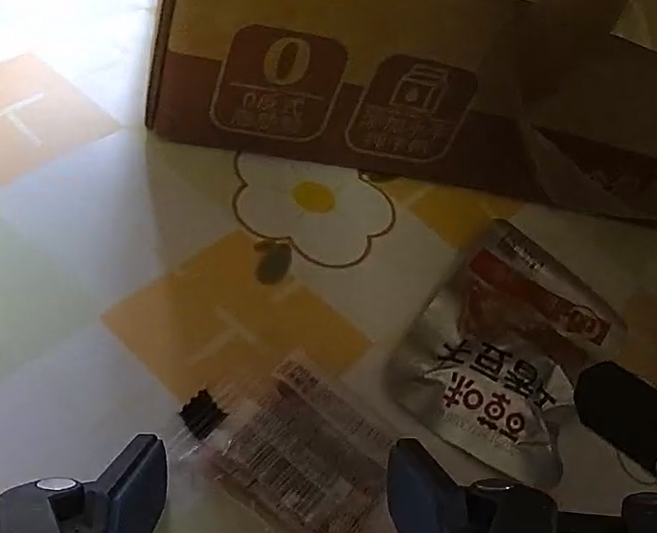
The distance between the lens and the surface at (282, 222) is 200 millimetres.
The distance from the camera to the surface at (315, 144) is 209 millimetres.
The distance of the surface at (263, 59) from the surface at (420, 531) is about 127 millimetres.
